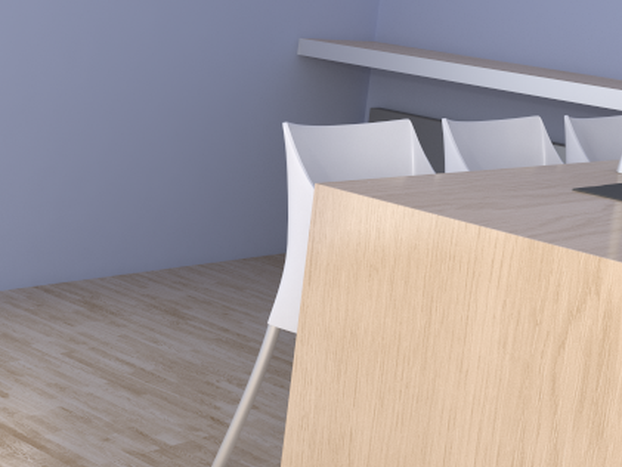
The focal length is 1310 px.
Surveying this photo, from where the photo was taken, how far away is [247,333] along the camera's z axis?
399 cm

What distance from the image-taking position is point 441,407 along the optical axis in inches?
91.3

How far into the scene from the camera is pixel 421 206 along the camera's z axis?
92.8 inches

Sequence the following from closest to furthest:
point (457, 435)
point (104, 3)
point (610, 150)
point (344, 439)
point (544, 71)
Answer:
point (457, 435) < point (344, 439) < point (610, 150) < point (104, 3) < point (544, 71)

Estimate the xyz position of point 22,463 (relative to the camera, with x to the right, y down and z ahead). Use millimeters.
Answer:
(-622, 496, 2807)

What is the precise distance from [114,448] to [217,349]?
86 centimetres

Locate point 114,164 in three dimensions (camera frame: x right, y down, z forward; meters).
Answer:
(-0.66, -0.23, 4.36)

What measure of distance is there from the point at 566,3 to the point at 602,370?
9.28 feet

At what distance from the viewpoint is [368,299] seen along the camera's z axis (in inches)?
94.7

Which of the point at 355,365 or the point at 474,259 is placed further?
the point at 355,365

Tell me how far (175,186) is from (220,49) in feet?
1.69

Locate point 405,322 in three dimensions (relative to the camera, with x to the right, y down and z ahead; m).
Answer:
(0.17, 0.16, 2.35)

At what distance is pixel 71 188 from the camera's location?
167 inches

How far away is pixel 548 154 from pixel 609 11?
1329 millimetres

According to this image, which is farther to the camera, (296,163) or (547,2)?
(547,2)

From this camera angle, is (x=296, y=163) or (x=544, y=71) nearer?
(x=296, y=163)

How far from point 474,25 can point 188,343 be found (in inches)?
73.5

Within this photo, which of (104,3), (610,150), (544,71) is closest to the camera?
(610,150)

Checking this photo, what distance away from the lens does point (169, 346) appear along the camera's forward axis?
3759 mm

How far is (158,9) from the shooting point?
14.3ft

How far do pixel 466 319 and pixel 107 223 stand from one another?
7.65 feet

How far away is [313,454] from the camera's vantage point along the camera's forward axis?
2.52 m

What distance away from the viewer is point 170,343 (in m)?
3.79
